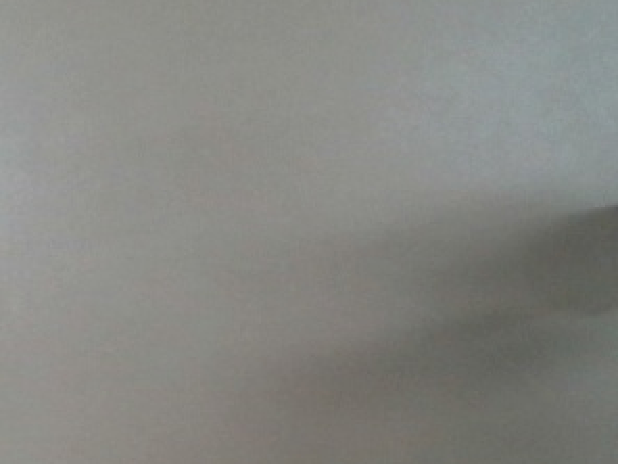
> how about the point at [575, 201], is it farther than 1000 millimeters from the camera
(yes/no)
no
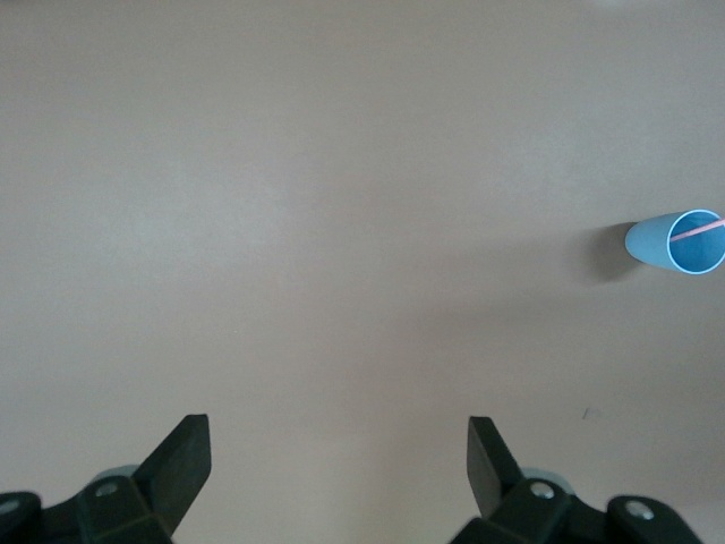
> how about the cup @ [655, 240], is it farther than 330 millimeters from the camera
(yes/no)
yes
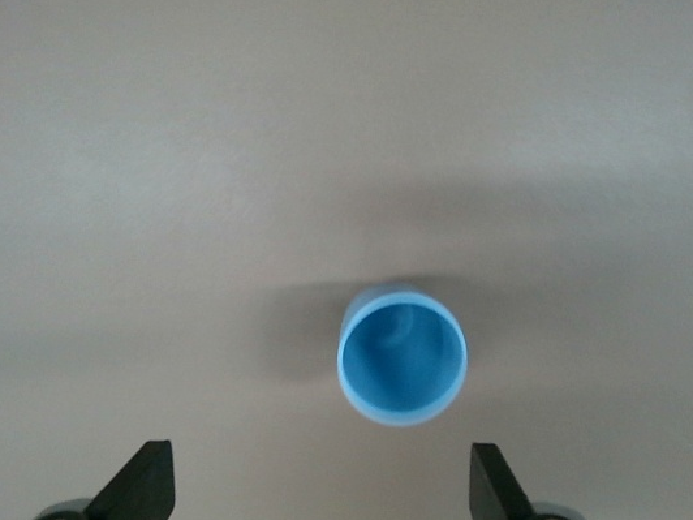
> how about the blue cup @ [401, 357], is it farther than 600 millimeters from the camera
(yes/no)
no
